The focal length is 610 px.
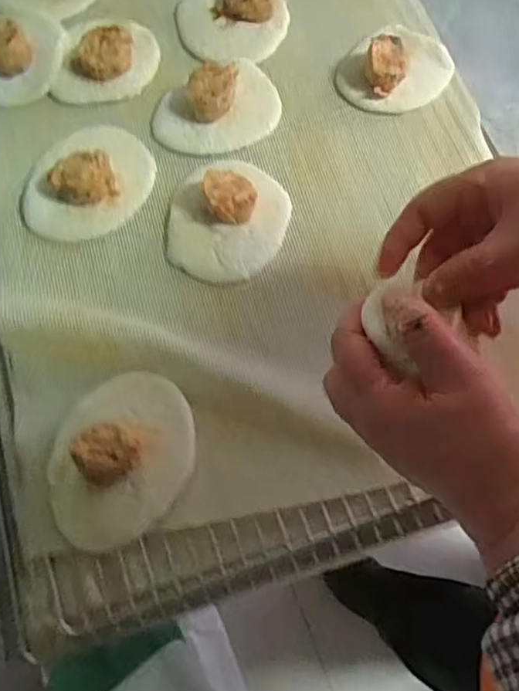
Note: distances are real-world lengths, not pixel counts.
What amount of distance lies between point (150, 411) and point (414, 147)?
0.29 m

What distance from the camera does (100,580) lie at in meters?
0.37

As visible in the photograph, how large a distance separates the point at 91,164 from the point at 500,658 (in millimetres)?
383

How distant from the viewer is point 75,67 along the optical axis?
1.606 feet

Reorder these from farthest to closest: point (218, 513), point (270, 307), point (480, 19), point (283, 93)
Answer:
1. point (480, 19)
2. point (283, 93)
3. point (270, 307)
4. point (218, 513)

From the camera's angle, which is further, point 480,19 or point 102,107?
point 480,19

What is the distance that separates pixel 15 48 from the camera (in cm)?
48.1

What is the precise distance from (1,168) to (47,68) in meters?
0.10

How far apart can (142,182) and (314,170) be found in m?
0.13

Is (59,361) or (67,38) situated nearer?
(59,361)

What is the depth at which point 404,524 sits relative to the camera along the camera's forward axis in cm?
38.2

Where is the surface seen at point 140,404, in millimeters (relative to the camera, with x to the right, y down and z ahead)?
(-77, 38, 400)

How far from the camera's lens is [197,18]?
509 millimetres

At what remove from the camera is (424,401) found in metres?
0.26

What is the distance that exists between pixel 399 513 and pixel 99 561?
0.18 m

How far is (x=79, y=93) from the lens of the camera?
1.613ft

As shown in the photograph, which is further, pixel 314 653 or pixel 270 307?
pixel 314 653

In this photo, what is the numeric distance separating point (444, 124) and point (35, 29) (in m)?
0.35

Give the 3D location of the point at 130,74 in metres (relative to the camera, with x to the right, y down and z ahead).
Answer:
(-0.105, -0.220, 0.490)

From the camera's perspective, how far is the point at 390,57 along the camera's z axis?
0.46m

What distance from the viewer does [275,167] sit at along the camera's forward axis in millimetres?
461

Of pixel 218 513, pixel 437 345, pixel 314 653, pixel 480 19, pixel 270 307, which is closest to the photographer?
pixel 437 345

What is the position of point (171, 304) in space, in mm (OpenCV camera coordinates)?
(-61, -29, 424)
